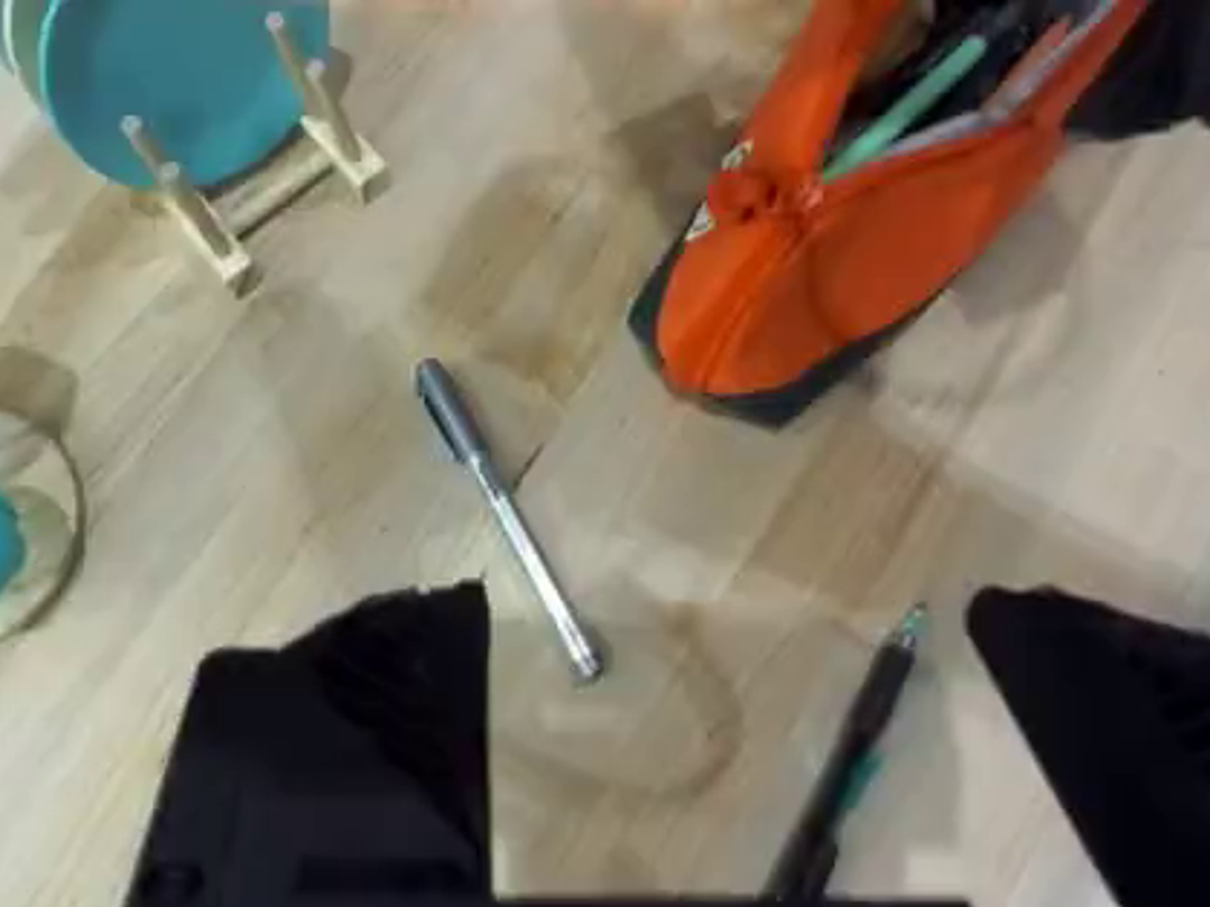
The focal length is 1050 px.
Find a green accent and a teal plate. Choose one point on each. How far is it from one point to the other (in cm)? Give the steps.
Green accent: pixel (957, 62), depth: about 39.9 cm
Teal plate: pixel (168, 62), depth: about 39.2 cm
Offset in the image plane: about 29.7 cm
Depth offset = 39.9 - 39.2 = 0.7 cm
Distance = sqrt(offset in the image plane^2 + depth offset^2) = sqrt(29.7^2 + 0.7^2) = 29.7 cm
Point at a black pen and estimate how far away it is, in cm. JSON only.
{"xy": [804, 868], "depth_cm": 36.8}
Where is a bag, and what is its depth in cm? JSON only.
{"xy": [810, 261], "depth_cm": 34.4}
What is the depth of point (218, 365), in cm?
43.8
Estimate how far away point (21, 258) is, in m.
0.46
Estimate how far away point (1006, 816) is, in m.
0.37
